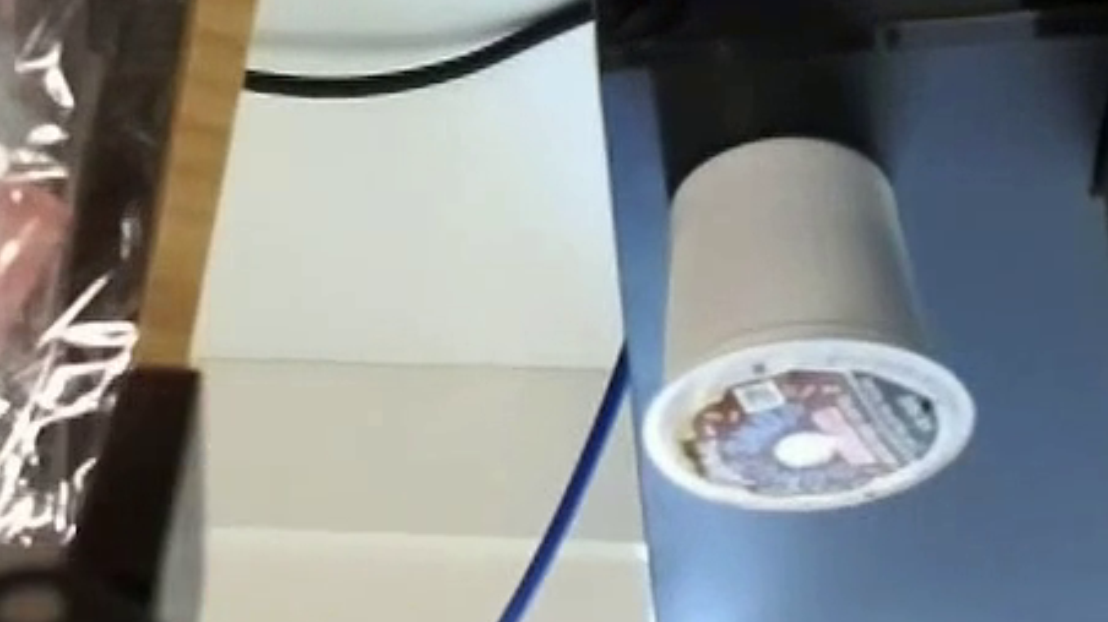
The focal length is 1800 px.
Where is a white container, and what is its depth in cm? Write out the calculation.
Pixel: (802, 417)
Opposite edges: (797, 510), (845, 149)
Size in pixels = √((845 - 797)² + (510 - 149)²) = 364 px
Real size ≈ 5.9 cm
Depth = focal length · real size / size in pixels = 1800 · 5.9 / 364 = 29.2 cm
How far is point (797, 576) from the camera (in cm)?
41.2
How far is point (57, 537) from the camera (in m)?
0.260
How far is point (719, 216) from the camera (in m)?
0.289
